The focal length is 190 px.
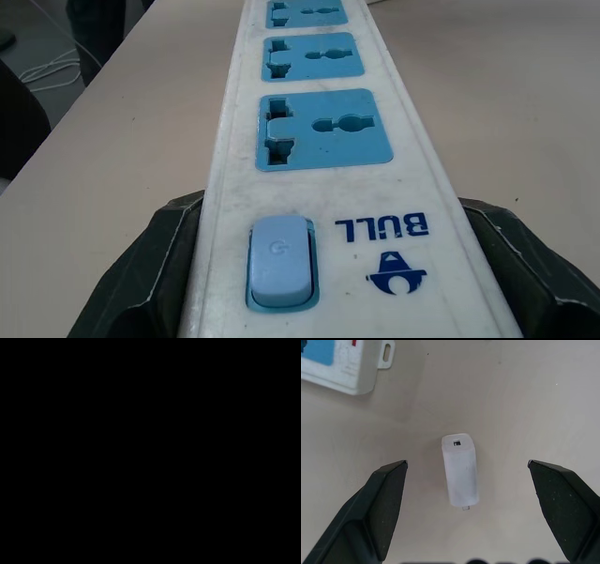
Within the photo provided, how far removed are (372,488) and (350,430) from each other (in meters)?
0.10

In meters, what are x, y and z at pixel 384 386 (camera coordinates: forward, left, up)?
(0.136, 0.049, 0.049)

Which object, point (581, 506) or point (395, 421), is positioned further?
point (395, 421)

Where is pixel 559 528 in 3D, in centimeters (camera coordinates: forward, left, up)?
(7.7, -4.6, -3.2)

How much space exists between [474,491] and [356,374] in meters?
0.11

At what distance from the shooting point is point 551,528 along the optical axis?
0.272 feet

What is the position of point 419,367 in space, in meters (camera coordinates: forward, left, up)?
(0.133, 0.022, 0.062)

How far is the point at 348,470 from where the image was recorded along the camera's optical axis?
0.17m

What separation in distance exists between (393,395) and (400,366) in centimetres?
2.1

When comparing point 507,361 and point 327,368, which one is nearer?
point 327,368

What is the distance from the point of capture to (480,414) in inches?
5.89

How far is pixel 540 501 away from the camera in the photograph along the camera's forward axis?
93 millimetres

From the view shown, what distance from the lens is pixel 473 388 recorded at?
141mm

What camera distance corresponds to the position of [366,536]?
0.06 m

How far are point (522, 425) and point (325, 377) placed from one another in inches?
5.69

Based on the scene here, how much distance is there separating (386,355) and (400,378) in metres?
0.02

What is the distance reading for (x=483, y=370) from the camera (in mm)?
137

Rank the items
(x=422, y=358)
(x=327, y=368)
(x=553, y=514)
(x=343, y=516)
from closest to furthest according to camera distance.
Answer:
(x=343, y=516), (x=553, y=514), (x=327, y=368), (x=422, y=358)

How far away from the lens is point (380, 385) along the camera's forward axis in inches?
5.32

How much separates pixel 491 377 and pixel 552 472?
8.9 cm

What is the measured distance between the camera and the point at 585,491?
68 millimetres

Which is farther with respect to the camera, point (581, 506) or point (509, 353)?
point (509, 353)

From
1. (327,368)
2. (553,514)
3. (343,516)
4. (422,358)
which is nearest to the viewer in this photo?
(343,516)
